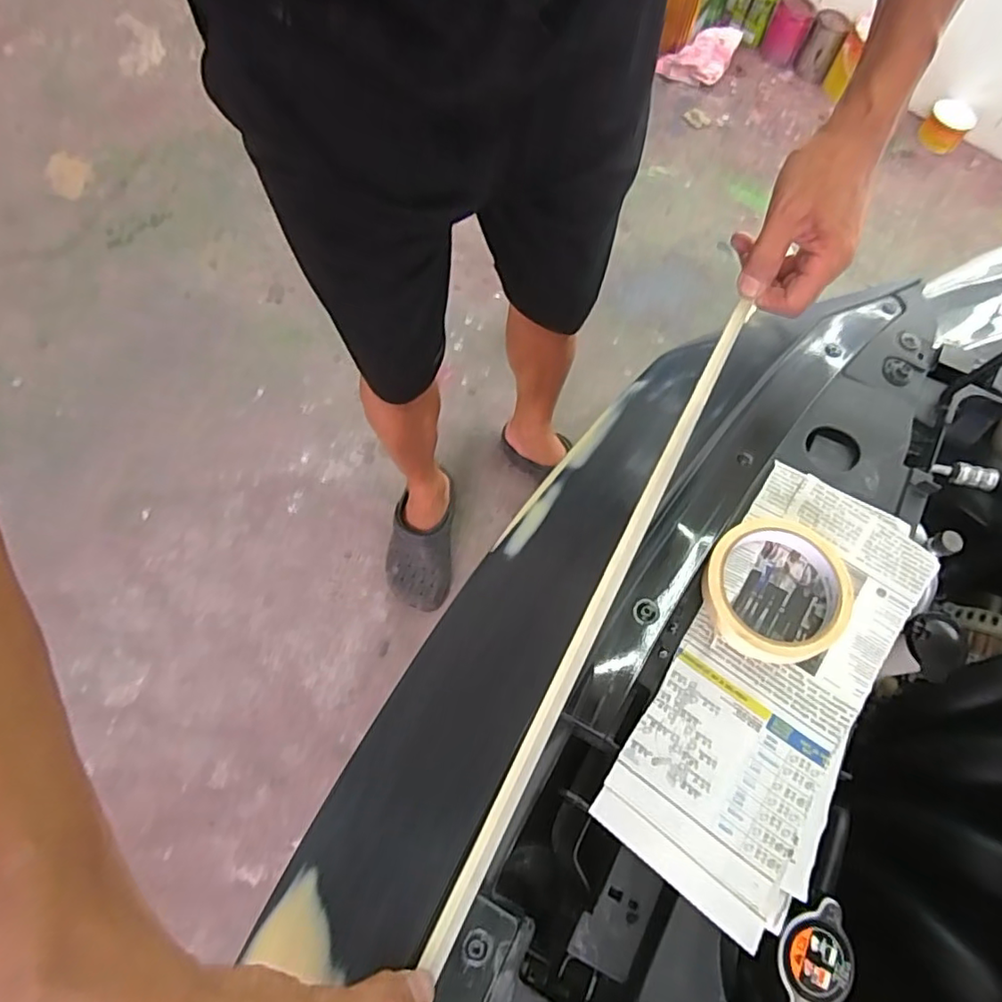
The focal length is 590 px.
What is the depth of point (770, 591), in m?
0.38
